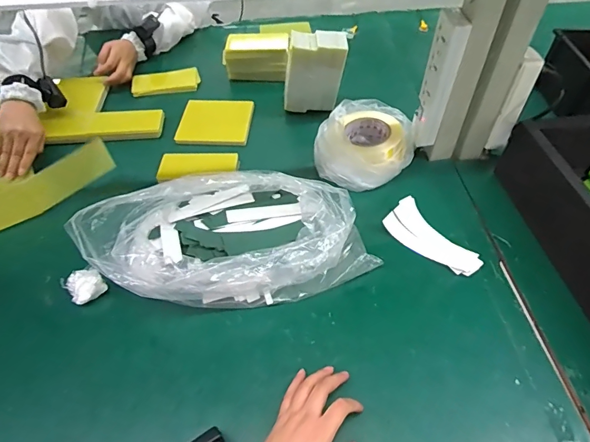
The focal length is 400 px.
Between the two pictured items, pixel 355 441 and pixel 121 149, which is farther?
pixel 121 149

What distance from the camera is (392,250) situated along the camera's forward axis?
62.2cm

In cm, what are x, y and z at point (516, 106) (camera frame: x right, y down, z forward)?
(36.6, -18.9, 66.9)

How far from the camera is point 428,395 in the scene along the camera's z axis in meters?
0.501

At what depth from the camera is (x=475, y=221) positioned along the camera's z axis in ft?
2.191

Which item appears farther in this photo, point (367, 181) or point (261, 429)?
point (367, 181)

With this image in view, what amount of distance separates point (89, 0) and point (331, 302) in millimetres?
454

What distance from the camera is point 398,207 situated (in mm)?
654

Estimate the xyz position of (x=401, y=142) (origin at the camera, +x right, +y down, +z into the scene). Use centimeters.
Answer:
(18.7, -13.8, 71.2)

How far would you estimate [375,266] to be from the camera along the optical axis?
60.6cm

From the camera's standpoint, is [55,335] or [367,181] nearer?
[55,335]

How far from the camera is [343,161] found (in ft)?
2.283

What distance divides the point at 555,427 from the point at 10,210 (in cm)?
83.6

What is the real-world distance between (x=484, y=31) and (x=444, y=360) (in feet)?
1.520

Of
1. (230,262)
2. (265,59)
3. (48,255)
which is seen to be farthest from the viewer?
(265,59)

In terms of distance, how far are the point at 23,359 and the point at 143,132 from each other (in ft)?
1.504

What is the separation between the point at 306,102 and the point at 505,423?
64.8 cm

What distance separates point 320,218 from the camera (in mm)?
609

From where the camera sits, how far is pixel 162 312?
0.564 metres

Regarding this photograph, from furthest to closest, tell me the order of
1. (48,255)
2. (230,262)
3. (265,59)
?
(265,59)
(48,255)
(230,262)

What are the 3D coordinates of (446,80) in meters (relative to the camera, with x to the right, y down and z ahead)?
(0.234, -0.217, 0.624)

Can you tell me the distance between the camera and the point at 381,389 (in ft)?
1.663

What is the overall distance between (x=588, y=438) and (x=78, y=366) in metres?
0.624
